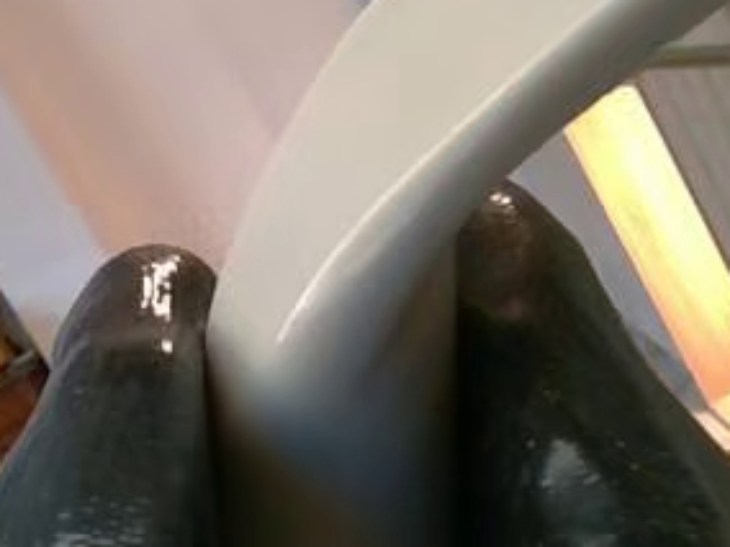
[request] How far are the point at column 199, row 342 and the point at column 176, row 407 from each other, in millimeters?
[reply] 9
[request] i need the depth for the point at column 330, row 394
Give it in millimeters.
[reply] 68
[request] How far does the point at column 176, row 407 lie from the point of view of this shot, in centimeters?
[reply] 6.6
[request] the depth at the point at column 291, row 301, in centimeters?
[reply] 6.7
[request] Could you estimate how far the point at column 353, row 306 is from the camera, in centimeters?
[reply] 6.5
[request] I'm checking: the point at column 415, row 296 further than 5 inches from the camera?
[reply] nope
